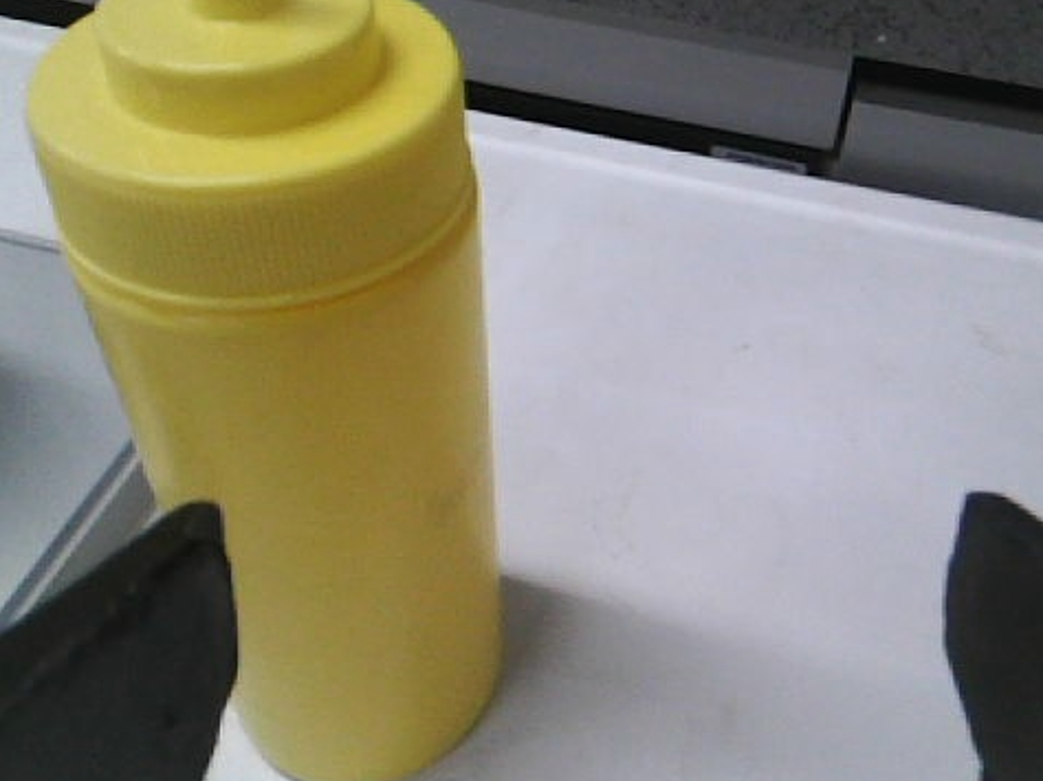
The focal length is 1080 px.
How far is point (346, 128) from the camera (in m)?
0.143
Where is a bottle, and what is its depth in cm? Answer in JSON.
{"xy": [247, 124], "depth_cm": 14.0}
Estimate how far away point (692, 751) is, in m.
0.250
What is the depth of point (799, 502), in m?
0.305
